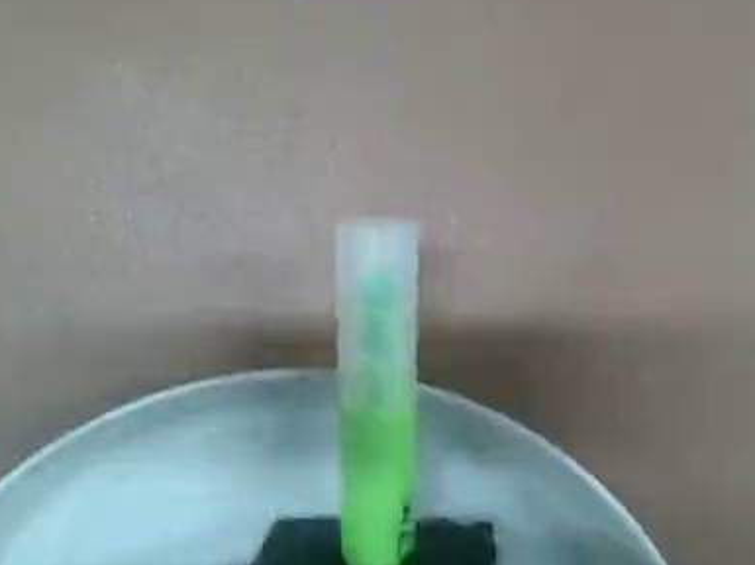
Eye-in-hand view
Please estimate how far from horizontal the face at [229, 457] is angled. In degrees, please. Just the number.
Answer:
6
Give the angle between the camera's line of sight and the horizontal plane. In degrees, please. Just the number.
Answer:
87
